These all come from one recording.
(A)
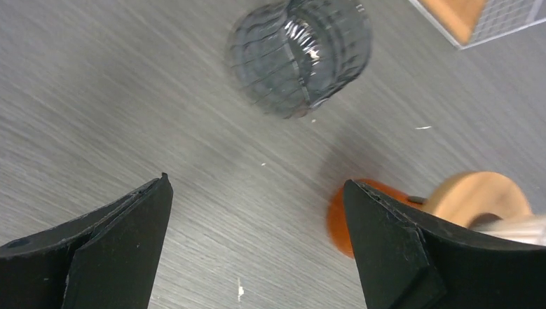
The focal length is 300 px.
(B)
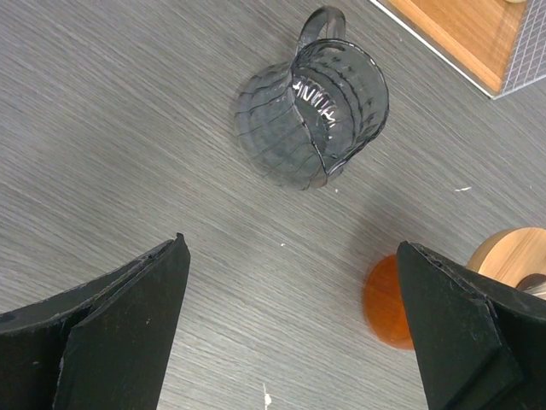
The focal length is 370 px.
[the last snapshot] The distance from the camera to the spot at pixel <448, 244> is 37.9cm.
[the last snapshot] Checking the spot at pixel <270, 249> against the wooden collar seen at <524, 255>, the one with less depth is the wooden collar seen at <524, 255>.
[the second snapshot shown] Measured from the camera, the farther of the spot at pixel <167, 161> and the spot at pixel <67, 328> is the spot at pixel <167, 161>.
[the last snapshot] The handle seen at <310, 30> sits 28.4cm from the camera.
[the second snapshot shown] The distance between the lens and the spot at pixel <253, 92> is 28.5cm.
